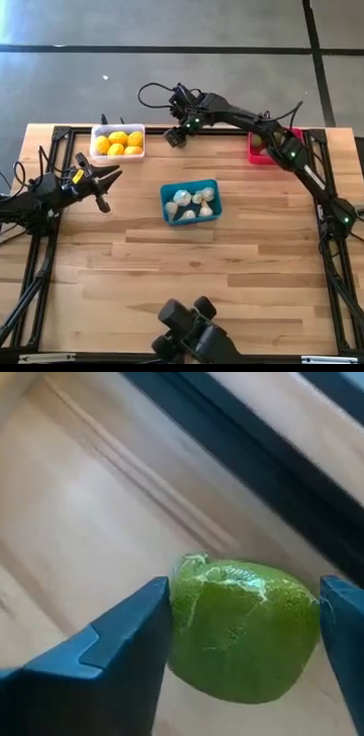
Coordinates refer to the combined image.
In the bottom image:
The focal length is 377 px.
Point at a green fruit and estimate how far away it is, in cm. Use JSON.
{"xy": [243, 626], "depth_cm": 9.6}
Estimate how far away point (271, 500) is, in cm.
13.5
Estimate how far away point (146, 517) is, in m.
0.15
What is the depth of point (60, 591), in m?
0.15
